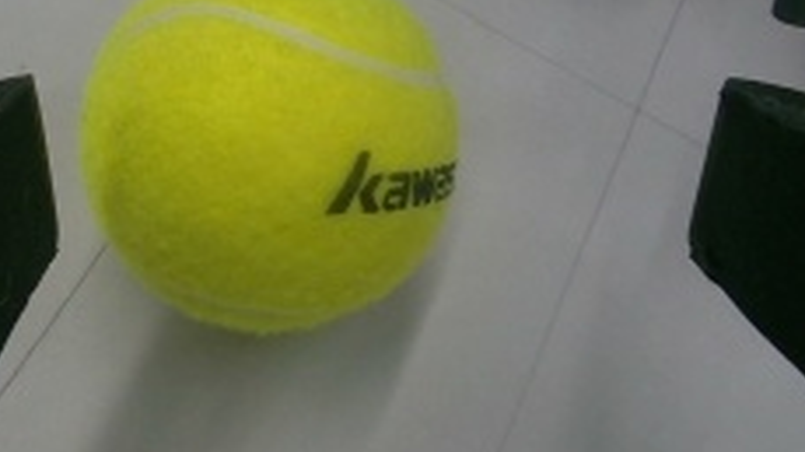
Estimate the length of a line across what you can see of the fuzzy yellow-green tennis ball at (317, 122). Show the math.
Physical size: about 5.9 cm
Opposite edges: (92, 203), (441, 79)
Apparent size = sqrt((441 - 92)^2 + (203 - 79)^2) = 370 px
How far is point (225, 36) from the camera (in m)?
0.109
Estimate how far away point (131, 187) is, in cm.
11.1
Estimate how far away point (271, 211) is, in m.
0.108
